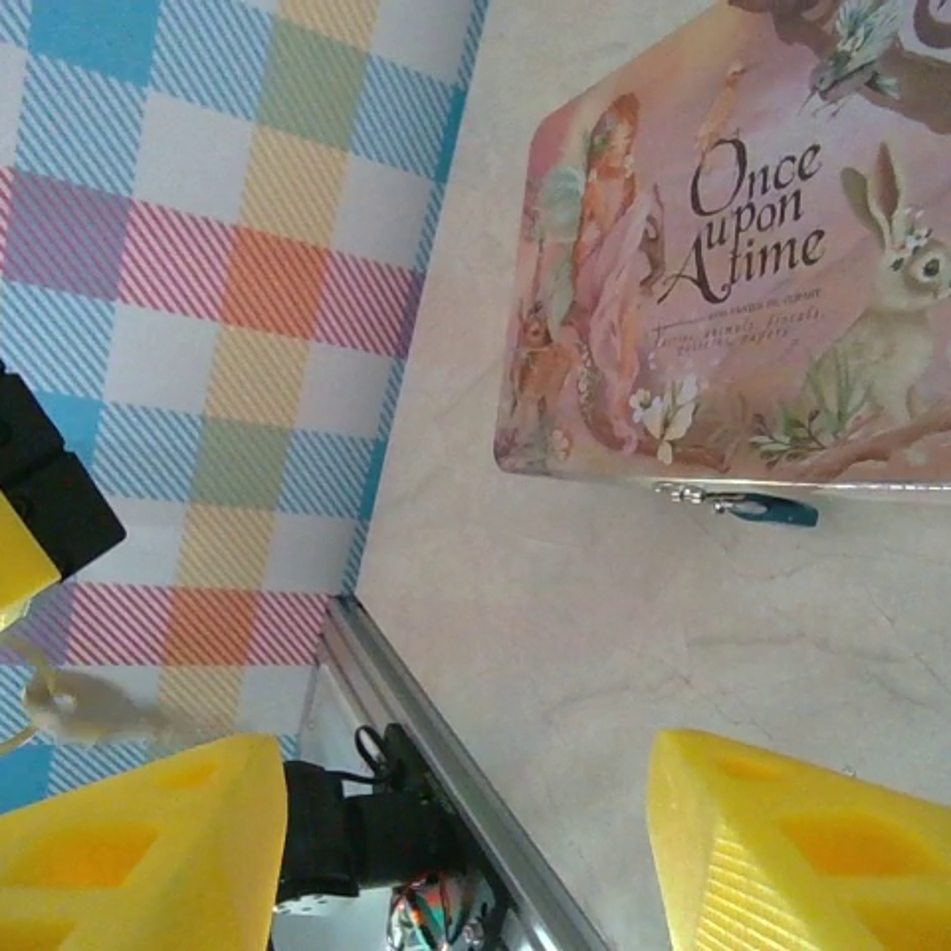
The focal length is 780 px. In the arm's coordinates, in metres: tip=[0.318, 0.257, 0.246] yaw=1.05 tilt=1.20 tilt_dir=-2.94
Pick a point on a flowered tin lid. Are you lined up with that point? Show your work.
Flowered tin lid: pixel (805, 258)
Spot straight below the gripper: right of the picture
Error right in the picture ≈ -0.038 m
Error up in the picture ≈ 0.143 m
Picture right, in the arm's axes = (cos(yaw), sin(yaw)) = (cos(1.05), sin(1.05)) = (0.498, 0.867)
Picture up, in the arm's axes = (-sin(yaw), cos(yaw)) = (-0.867, 0.498)
Move = error right × picture right + error up × picture up = -0.038 × (0.498, 0.867) + 0.143 × (-0.867, 0.498) = (-0.143, 0.038) m
New position = tip + move = (0.318, 0.257) + (-0.143, 0.038) = (0.175, 0.295) m
Distance to move = √((-0.143)² + 0.038²) = 0.148 m
Lined up (within 0.02 m)? 0.148 ≥ 0.02, so no
